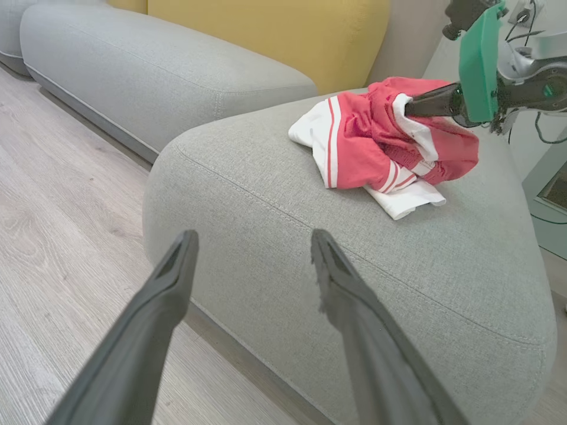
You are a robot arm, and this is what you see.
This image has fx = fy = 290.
Operator: How do the red clothing seen at (376, 148) and pixel (114, 297) compare, which is closer to the camera?
Robot: It looks like the red clothing seen at (376, 148) is nearer.
Operator: Please tell me the depth of pixel (32, 111) as seen from the camera.
Robot: Maybe 102.6 cm.
Operator: Is pixel (507, 252) more remote from the camera than pixel (221, 297)? (Y/N)
Robot: N
Operator: Which is at a greater distance from the camera, pixel (496, 213) or pixel (393, 236)?
Robot: I think pixel (496, 213).
Operator: What depth does the camera see pixel (419, 180) at?
Robot: Pixel (419, 180) sits about 36.3 cm away.
Operator: Please estimate how far pixel (393, 236) lies from the red clothing seen at (376, 148).
Robot: About 10.3 cm.
